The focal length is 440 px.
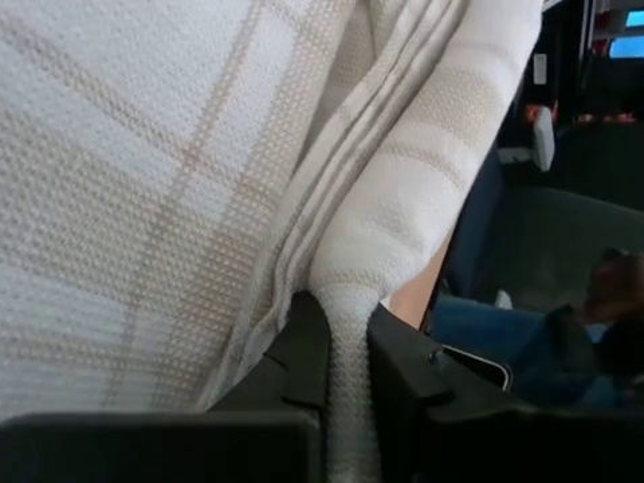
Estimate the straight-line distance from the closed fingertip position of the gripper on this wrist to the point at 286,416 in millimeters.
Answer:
75

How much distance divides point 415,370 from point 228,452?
0.128 feet

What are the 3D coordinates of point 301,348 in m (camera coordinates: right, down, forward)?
(-0.004, 0.018, 0.074)

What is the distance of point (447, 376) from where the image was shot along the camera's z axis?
66 mm

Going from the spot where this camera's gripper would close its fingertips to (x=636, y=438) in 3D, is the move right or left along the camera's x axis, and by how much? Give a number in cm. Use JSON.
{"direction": "right", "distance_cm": 2.2}

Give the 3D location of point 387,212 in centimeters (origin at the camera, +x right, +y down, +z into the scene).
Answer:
(1.5, -0.7, 10.3)

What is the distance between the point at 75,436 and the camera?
3.4 centimetres

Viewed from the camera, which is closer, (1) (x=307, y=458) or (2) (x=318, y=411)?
(1) (x=307, y=458)

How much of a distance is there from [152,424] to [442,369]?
4.7 centimetres

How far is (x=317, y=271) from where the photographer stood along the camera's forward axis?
9.9 centimetres

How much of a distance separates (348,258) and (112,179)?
0.055m

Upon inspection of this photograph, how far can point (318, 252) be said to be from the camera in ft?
0.336

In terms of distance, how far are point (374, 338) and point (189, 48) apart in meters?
0.077

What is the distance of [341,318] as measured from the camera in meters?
0.088

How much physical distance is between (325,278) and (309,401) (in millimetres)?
41

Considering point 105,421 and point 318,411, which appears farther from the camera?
point 318,411

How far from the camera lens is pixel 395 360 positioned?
0.232 feet

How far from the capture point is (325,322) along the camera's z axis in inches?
3.43

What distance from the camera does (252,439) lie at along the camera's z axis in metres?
0.035

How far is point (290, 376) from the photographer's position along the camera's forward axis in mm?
65

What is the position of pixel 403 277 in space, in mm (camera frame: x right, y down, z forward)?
(18, 8, 100)

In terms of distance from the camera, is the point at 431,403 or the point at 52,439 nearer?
the point at 52,439

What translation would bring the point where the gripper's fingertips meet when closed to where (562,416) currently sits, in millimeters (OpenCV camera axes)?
(16, -6, -74)

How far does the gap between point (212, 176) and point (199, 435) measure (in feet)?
0.275
